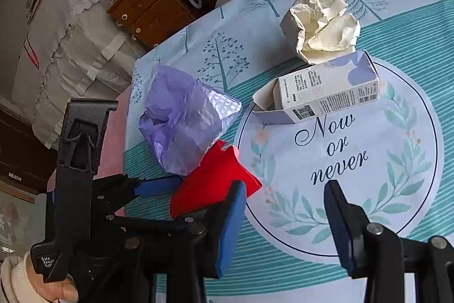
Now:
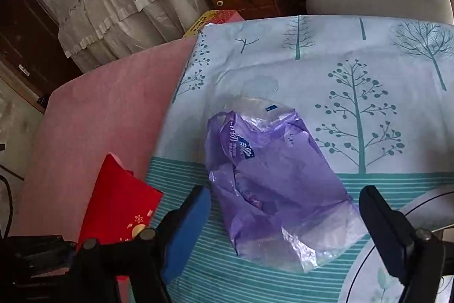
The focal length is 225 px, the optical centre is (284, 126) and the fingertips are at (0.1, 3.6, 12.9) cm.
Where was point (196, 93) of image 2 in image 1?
[138, 104]
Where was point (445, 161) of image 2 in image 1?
[279, 56]
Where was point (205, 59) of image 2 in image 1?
[139, 81]
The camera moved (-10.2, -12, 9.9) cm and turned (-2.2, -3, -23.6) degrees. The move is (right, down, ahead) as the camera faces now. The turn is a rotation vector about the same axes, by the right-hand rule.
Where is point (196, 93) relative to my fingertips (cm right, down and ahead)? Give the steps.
Same point in image 1: (138, 104)
Lens distortion: too large to triangulate
Depth by eye ≈ 27.9 cm
Right of the camera ≈ -11.7 cm
Down from the camera ≈ -4.3 cm
Offset = (right, down, depth) − fingertips = (-11.7, -4.3, 27.9) − (0.1, 3.6, 12.9) = (-11.8, -7.9, 15.0) cm
Would the fingertips close on that exact spot? no
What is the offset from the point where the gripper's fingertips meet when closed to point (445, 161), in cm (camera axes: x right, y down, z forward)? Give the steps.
Same point in image 1: (279, 56)
Lens distortion: too large to triangulate
Depth by eye ≈ 16.8 cm
Right of the camera ≈ 14.9 cm
Down from the camera ≈ 3.3 cm
Offset = (right, down, depth) − fingertips = (14.9, 3.3, 16.8) − (0.1, 3.6, 12.9) = (14.8, -0.3, 3.9) cm
Would the fingertips close on that exact spot? no
